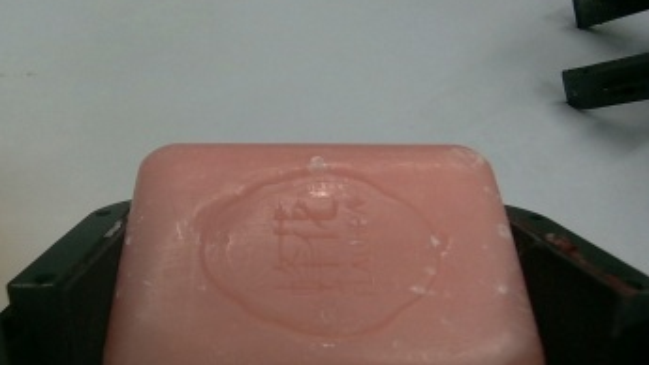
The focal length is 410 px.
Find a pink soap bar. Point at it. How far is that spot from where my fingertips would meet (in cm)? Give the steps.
Where the fingertips would meet: at (305, 226), depth ≈ 11.4 cm
Pink soap bar: at (322, 294), depth ≈ 7.1 cm
Forward = object depth − fingertip depth = 7.1 − 11.4 = -4.3 cm
Right of the fingertips ≈ -0.1 cm
Down from the fingertips ≈ 0.9 cm
Distance = √(forward² + right² + down²) = √((-4.3)² + (-0.1)² + 0.9²) = 4.4 cm
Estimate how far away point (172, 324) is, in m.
0.069
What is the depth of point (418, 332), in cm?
6.9
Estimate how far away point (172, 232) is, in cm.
7.6
